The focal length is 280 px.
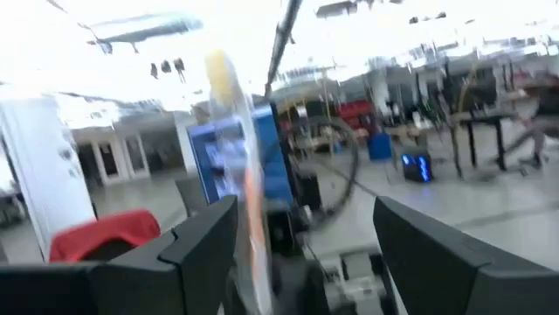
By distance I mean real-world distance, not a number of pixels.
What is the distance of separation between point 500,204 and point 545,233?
0.728 metres

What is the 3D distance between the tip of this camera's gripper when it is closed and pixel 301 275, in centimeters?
11.5

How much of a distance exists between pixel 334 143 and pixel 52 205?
4.939m

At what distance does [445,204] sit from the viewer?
3.555m

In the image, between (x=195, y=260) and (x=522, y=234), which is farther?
(x=522, y=234)

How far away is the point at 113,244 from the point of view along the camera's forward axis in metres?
1.443

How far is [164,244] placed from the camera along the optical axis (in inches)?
2.65

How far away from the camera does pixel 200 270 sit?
0.070m

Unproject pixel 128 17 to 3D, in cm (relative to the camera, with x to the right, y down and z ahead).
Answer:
(-166.5, -155.0, 310.5)

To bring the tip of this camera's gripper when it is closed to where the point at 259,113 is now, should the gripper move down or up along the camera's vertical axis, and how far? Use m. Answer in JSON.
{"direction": "up", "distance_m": 0.161}

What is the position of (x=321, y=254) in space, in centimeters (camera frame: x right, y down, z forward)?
(44.0, 99.4, 294.4)

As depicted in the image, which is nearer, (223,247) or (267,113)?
(223,247)

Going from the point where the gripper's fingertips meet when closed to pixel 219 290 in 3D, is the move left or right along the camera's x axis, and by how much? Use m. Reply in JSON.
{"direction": "left", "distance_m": 0.029}

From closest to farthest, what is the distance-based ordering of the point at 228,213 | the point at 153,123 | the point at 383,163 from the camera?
the point at 228,213 → the point at 153,123 → the point at 383,163

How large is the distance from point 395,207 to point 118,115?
5395 millimetres

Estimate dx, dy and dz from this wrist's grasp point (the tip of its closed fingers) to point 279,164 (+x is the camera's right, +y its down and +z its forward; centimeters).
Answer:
(-1.2, -0.1, 79.2)

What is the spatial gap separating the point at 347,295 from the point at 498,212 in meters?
3.759

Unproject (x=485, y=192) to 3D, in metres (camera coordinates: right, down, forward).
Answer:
(2.676, 0.448, 3.654)

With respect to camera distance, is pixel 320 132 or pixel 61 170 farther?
pixel 320 132

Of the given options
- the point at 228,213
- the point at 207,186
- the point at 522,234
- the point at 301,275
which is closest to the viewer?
the point at 228,213

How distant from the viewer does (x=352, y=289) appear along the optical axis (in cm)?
22.2

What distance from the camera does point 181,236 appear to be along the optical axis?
7.2 cm

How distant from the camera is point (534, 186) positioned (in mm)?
3548

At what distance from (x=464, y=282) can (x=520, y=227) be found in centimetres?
358.8

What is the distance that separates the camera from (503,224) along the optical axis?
2.858 m

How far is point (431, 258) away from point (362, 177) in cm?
547.5

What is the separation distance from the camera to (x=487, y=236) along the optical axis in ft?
8.816
